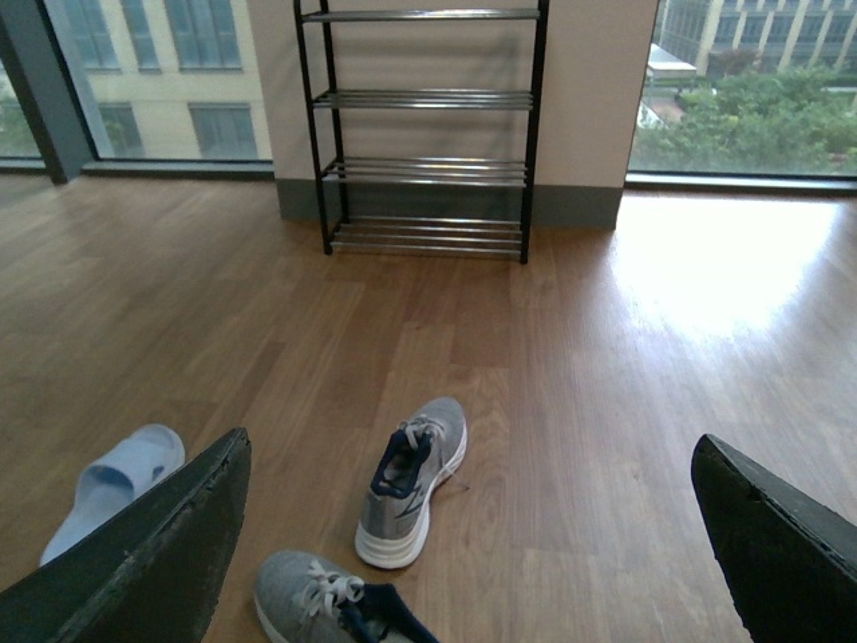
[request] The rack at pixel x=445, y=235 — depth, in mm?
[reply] Estimated at 1452 mm.
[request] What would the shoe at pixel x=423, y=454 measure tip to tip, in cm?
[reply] Roughly 23.2 cm at its longest.
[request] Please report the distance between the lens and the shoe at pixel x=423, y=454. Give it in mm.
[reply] Depth: 624 mm.
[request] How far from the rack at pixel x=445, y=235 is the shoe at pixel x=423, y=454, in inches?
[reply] Around 36.3 in.
